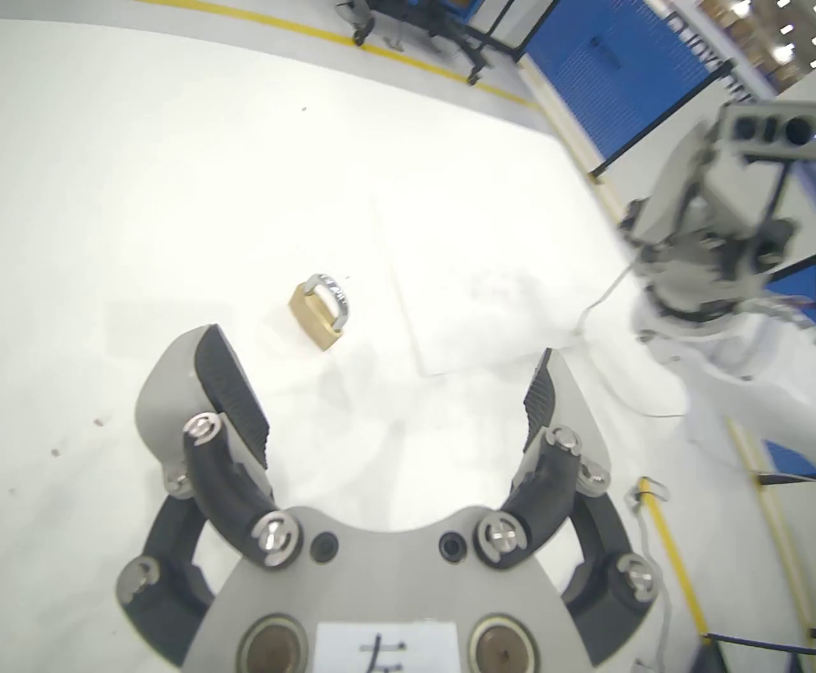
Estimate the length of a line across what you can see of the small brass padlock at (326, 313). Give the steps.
Physical span ≈ 4.3 cm
Opposite edges: (301, 283), (342, 332)
Span in the image = √((342 - 301)² + (332 - 283)²) = 64 px
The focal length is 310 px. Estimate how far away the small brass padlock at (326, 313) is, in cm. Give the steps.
Distance from the camera = focal length × physical span / span in the image = 310 × 4.3 / 64 = 20.8 cm
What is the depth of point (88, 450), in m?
0.153
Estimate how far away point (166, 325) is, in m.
0.189
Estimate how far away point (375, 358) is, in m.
0.252
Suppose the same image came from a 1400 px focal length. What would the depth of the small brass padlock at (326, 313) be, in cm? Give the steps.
Distance from the camera = focal length × physical span / span in the image = 1400 × 4.3 / 64 = 94.1 cm
